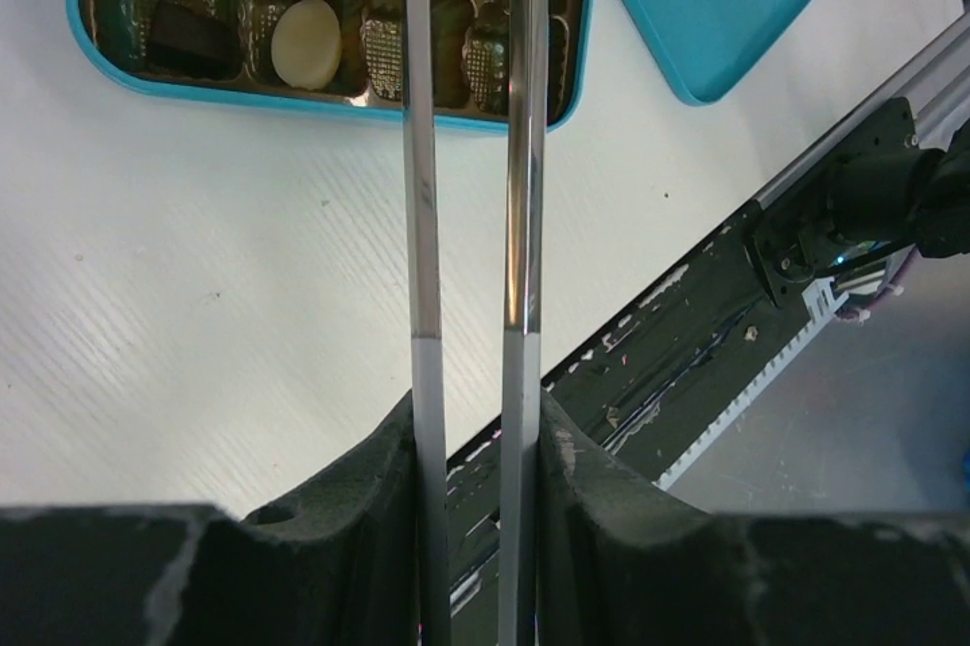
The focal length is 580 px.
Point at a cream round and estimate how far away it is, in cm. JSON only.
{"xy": [309, 41], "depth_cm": 22.9}
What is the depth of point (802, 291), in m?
0.43
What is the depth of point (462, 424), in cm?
32.8
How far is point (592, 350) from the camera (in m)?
0.36
